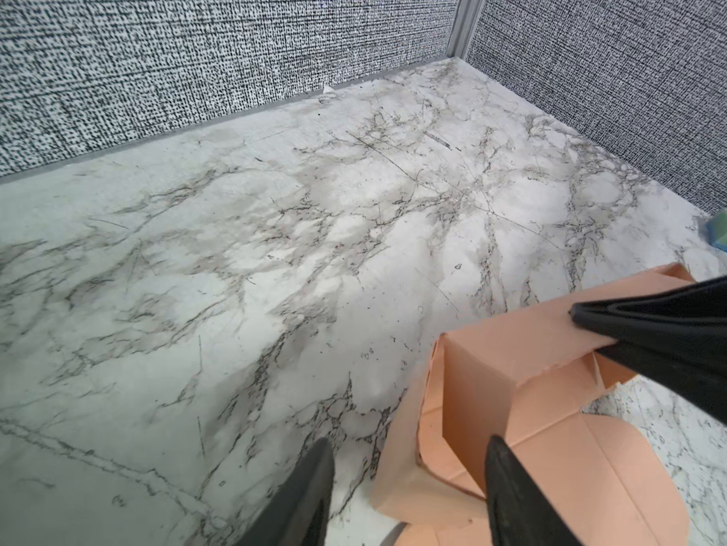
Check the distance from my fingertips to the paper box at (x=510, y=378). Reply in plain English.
The fingertips are 4.0 centimetres from the paper box at (x=510, y=378).
